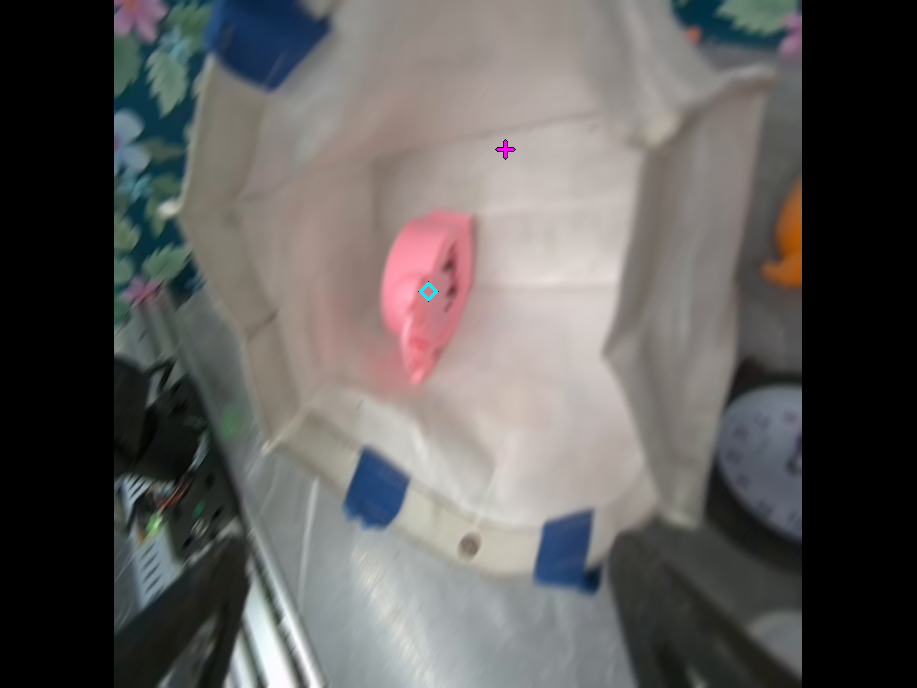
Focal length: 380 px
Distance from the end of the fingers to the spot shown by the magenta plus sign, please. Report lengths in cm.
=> approx. 26.4 centimeters
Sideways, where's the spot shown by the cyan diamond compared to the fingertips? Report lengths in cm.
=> right by 0.6 centimeters
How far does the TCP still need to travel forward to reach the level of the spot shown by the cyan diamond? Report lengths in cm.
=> approx. 20.4 centimeters
